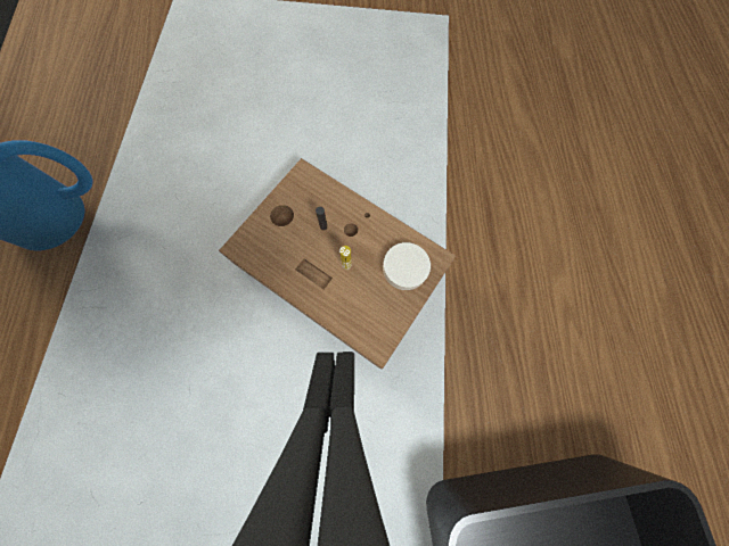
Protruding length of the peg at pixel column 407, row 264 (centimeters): 1
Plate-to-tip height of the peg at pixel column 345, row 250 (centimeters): 3
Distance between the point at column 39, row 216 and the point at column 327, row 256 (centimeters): 24
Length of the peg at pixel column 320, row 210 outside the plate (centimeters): 3
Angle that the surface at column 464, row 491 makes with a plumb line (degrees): 0
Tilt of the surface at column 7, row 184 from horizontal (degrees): 90
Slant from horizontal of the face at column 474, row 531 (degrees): 0
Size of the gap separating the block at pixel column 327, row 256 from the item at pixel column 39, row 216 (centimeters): 13
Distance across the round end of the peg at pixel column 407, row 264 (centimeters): 4
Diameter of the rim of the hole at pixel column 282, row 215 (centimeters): 2
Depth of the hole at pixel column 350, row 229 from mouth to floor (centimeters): 1
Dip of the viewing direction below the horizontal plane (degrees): 73
